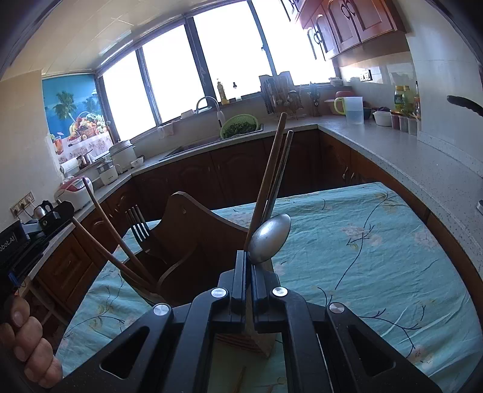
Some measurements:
need width of the metal spoon
1.8 cm
How much length does the metal spoon have?
(A) 7.1 cm
(B) 3.5 cm
(B)
please estimate depth for the fork
(A) 54.3 cm
(B) 31.8 cm
(C) 18.6 cm
(C)
Between the jug @ x=353, y=107 and the teal floral cloth, which is nearer the lens?
(A) the teal floral cloth
(B) the jug
(A)
What is the distance between the camera and the metal spoon?
(A) 44.2 cm
(B) 10.5 cm
(C) 90.4 cm
(D) 21.6 cm
(B)
